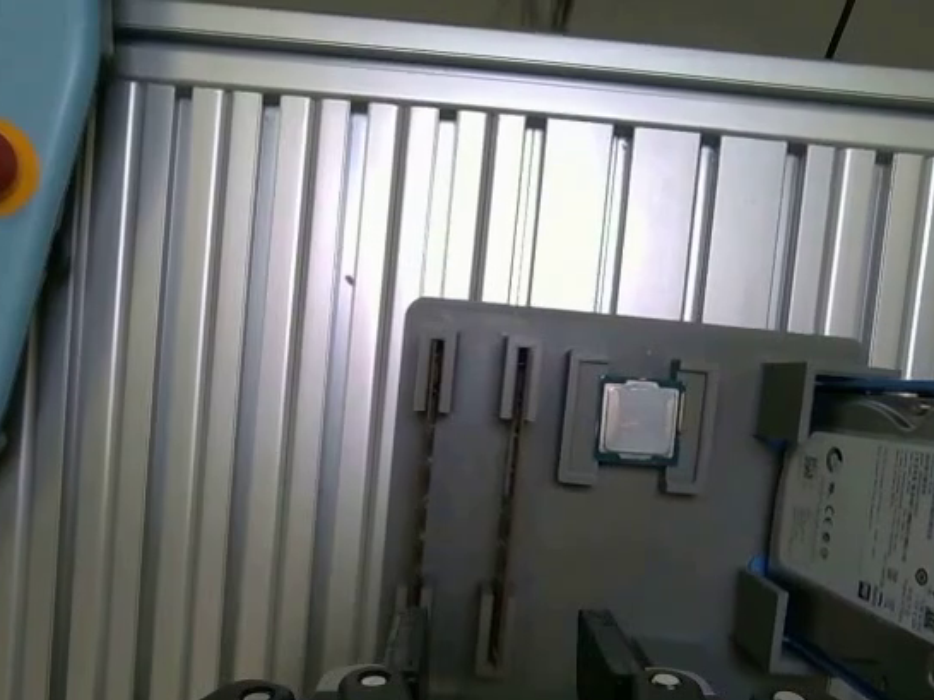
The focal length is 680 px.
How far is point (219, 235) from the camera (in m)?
0.30
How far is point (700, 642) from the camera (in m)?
0.31
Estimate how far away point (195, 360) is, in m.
0.31
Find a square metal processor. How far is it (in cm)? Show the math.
Position in the image: (642, 409)
Edge pixels: (636, 462), (643, 380)
Span in the image = √((643 − 636)² + (462 − 380)²) = 82 px
Real span ≈ 3.5 cm
Distance = focal length × real span / span in the image = 680 × 3.5 / 82 = 29.0 cm
